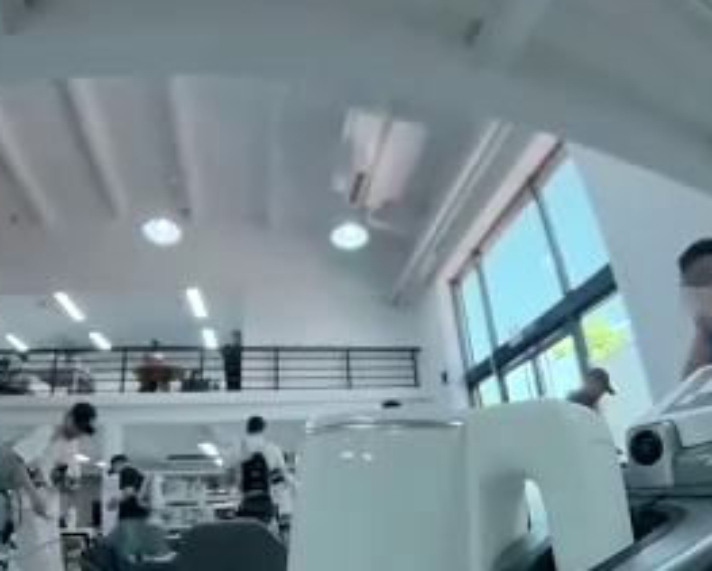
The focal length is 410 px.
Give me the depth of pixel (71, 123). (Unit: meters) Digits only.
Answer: 5.08
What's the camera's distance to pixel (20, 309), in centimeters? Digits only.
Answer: 622
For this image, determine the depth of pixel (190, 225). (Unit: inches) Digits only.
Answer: 275
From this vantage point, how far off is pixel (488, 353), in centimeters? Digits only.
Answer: 589
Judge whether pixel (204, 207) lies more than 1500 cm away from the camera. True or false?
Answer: False.
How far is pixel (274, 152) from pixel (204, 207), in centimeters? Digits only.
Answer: 178
